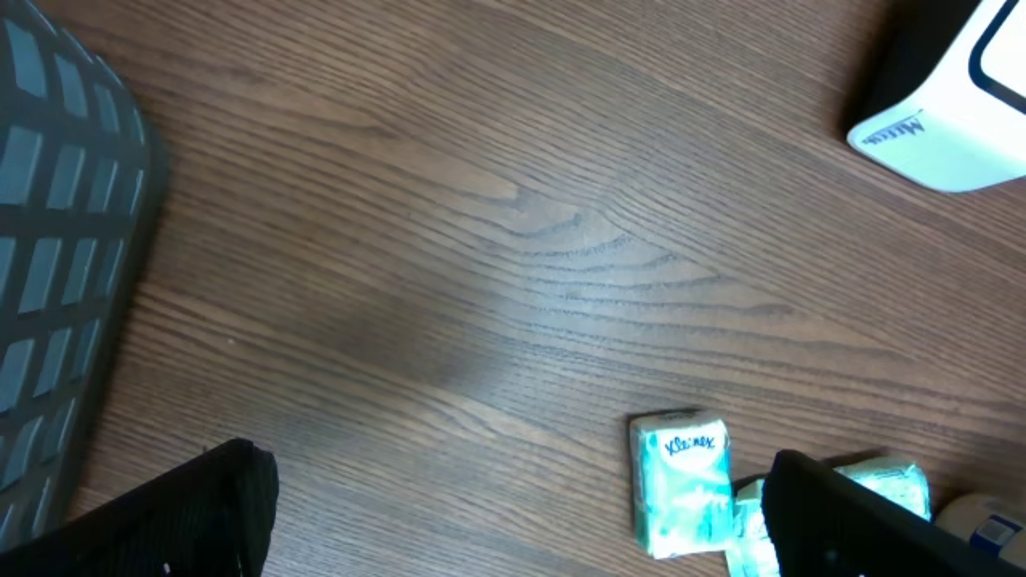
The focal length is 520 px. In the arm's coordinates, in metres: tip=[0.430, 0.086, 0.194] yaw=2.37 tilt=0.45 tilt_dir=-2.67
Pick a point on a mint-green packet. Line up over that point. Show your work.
Mint-green packet: pixel (678, 439)
Where the gripper would land: (458, 338)
Gap right in the image ≈ 0.119 m
Gap up in the image ≈ -0.054 m
Image right, in the arm's axes = (cos(yaw), sin(yaw)) = (cos(2.37), sin(2.37)) = (-0.717, 0.697)
Image up, in the arm's axes = (-sin(yaw), cos(yaw)) = (-0.697, -0.717)
Move = gap right * image right + gap up * image up = 0.119 * (-0.717, 0.697) + (-0.054) * (-0.697, -0.717) = (-0.048, 0.122) m
New position = tip + move = (0.430, 0.086) + (-0.048, 0.122) = (0.382, 0.208) m
Length of the move = sqrt((-0.048)^2 + 0.122^2) = 0.131 m
Lined up before moving (within 0.02 m)? 0.131 >= 0.02, so no
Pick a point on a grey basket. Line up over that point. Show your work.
Grey basket: pixel (84, 165)
Where the gripper would land: (458, 338)
Gap right in the image ≈ -0.138 m
Gap up in the image ≈ 0.074 m
Image right, in the arm's axes = (cos(yaw), sin(yaw)) = (cos(2.37), sin(2.37)) = (-0.717, 0.697)
Image up, in the arm's axes = (-sin(yaw), cos(yaw)) = (-0.697, -0.717)
Move = gap right * image right + gap up * image up = -0.138 * (-0.717, 0.697) + 0.074 * (-0.697, -0.717) = (0.047, -0.149) m
New position = tip + move = (0.430, 0.086) + (0.047, -0.149) = (0.477, -0.063) m
Length of the move = sqrt(0.047^2 + (-0.149)^2) = 0.156 m
Lined up before moving (within 0.02 m)? 0.156 >= 0.02, so no
